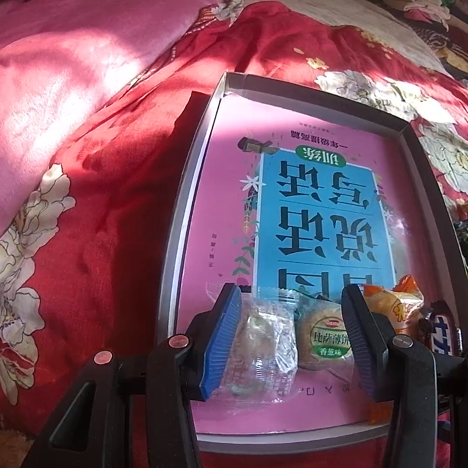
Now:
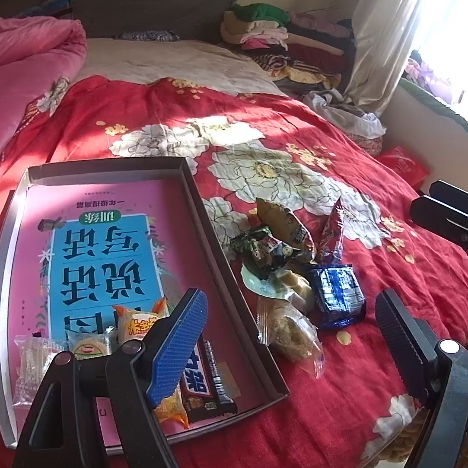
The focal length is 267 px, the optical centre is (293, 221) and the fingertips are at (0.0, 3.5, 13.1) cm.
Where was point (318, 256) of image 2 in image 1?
out of view
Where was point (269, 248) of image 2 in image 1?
out of view
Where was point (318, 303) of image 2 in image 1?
out of view
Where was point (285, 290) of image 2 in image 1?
out of view
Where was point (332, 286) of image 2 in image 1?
out of view
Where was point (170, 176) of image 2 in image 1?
[390, 136]
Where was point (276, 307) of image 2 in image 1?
out of view
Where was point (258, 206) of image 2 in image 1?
out of view
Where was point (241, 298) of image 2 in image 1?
out of view
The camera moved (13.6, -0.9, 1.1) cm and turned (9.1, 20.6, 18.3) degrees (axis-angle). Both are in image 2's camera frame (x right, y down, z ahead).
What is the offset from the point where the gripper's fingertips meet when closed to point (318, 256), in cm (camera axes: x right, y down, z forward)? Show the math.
Same point in image 1: out of view, so can't triangulate
Depth ≈ 30.0 cm
Right of the camera = (x − centre x) × depth / focal length = (318 − 293) × 30.0 / 267 = 2.8 cm
Down from the camera = (y − centre y) × depth / focal length = (256 − 221) × 30.0 / 267 = 3.9 cm
From the fingertips = (right, down, depth) − fingertips = (2.8, 3.9, 30.0) − (0.0, 3.5, 13.1) = (2.8, 0.4, 16.9) cm
Between the fingers? no
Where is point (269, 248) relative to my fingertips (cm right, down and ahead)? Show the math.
Same point in image 1: out of view, so can't triangulate
Depth ≈ 26.2 cm
Right of the camera = (x − centre x) × depth / focal length = (269 − 293) × 26.2 / 267 = -2.4 cm
Down from the camera = (y − centre y) × depth / focal length = (248 − 221) × 26.2 / 267 = 2.6 cm
From the fingertips = (right, down, depth) − fingertips = (-2.4, 2.6, 26.2) − (0.0, 3.5, 13.1) = (-2.4, -0.9, 13.1) cm
Between the fingers? no
